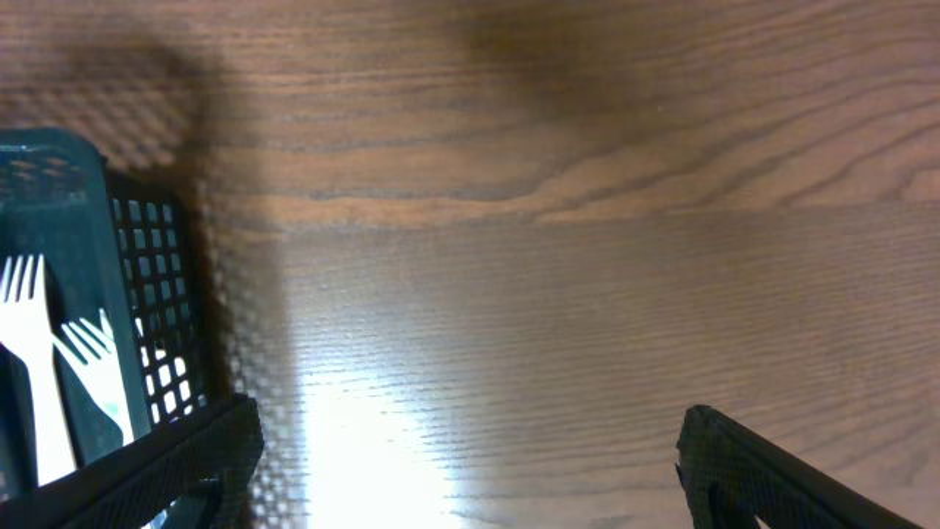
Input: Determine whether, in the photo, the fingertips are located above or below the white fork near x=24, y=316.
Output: below
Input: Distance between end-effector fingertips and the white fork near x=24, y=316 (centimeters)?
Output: 27.2
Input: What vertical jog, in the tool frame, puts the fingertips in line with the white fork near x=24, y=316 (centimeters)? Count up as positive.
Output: -5.5
